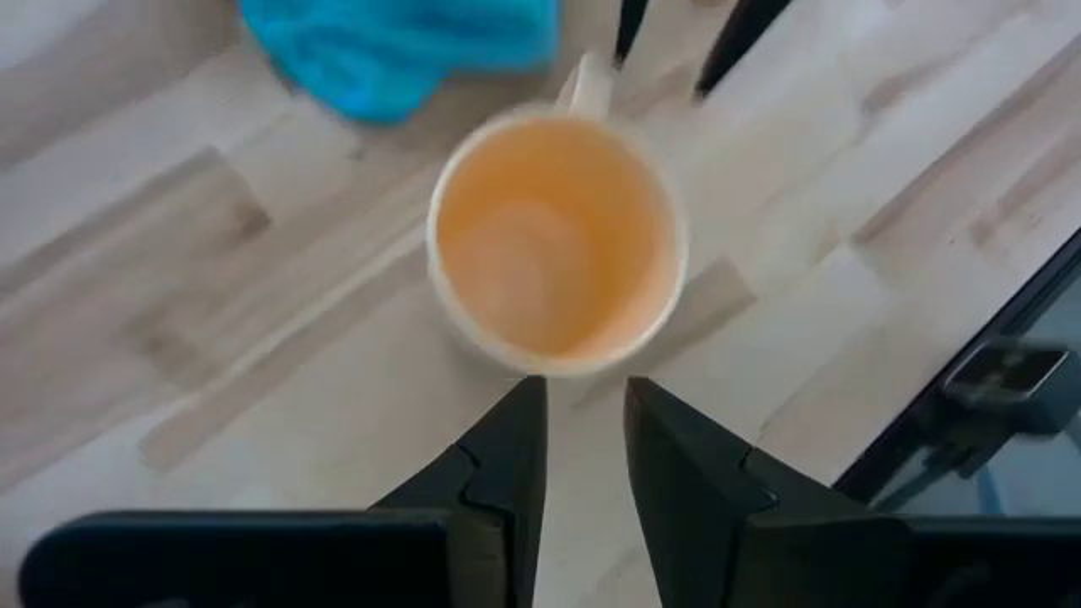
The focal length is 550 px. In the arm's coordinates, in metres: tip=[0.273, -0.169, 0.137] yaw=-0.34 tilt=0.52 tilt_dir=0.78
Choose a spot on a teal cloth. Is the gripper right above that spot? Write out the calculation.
Teal cloth: at (369, 51)
Going straight down, the gripper lands at: (489, 385)
Gap right in the image ~ -0.058 m
Gap up in the image ~ 0.149 m
Image right, in the arm's axes = (cos(yaw), sin(yaw)) = (cos(-0.34), sin(-0.34)) = (0.943, -0.333)
Image up, in the arm's axes = (-sin(yaw), cos(yaw)) = (0.333, 0.943)
Move = gap right * image right + gap up * image up = -0.058 * (0.943, -0.333) + 0.149 * (0.333, 0.943) = (-0.005, 0.160) m
Goal = tip + move = (0.273, -0.169) + (-0.005, 0.160) = (0.268, -0.009) m
Length of the move = sqrt((-0.005)**2 + 0.160**2) = 0.160 m
Lined up (within 0.02 m)? 0.160 >= 0.02, so no
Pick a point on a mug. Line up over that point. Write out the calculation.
Mug: at (558, 233)
Going straight down, the gripper lands at: (489, 385)
Gap right in the image ~ 0.033 m
Gap up in the image ~ 0.073 m
Image right, in the arm's axes = (cos(yaw), sin(yaw)) = (cos(-0.34), sin(-0.34)) = (0.943, -0.333)
Image up, in the arm's axes = (-sin(yaw), cos(yaw)) = (0.333, 0.943)
Move = gap right * image right + gap up * image up = 0.033 * (0.943, -0.333) + 0.073 * (0.333, 0.943) = (0.055, 0.058) m
Goal = tip + move = (0.273, -0.169) + (0.055, 0.058) = (0.328, -0.111) m
Length of the move = sqrt(0.055**2 + 0.058**2) = 0.080 m
Already lined up (within 0.02 m)? 0.080 >= 0.02, so no
